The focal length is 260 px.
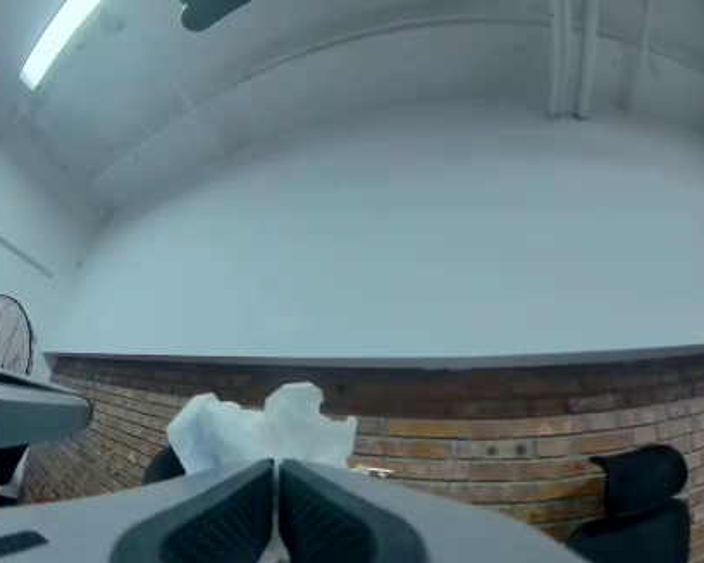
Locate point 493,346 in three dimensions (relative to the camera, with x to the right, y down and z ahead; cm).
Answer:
(37.6, 15.6, 66.2)

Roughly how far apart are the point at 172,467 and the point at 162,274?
45.43 inches

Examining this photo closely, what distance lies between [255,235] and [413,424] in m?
0.984

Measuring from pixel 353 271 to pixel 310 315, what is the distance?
8.32 inches

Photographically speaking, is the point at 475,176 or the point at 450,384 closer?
the point at 450,384

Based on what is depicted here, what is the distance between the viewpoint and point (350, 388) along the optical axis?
2.563ft

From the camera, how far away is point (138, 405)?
858 mm

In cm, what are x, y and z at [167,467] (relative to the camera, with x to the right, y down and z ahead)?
(-33.3, 34.6, 32.5)

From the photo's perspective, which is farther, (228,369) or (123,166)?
(123,166)

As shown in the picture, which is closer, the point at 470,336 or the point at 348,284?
the point at 470,336

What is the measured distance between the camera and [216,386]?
0.859 m

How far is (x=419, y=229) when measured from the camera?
95.3 centimetres

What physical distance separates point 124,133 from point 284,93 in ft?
4.625

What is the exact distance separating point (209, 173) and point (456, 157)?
1.632 m

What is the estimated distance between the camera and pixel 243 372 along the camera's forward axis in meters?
0.878

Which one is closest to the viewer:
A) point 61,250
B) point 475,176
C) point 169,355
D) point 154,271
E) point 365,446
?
point 365,446

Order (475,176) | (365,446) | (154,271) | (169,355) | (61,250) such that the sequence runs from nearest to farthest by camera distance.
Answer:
1. (365,446)
2. (169,355)
3. (475,176)
4. (154,271)
5. (61,250)

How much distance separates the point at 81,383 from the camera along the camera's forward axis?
101.4cm

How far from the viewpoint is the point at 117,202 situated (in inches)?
81.97

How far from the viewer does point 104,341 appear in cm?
99.1

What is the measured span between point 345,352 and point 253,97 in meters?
1.823

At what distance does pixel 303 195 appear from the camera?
1.225 m

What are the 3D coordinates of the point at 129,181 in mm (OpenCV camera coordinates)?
(-2059, -1102, 1936)
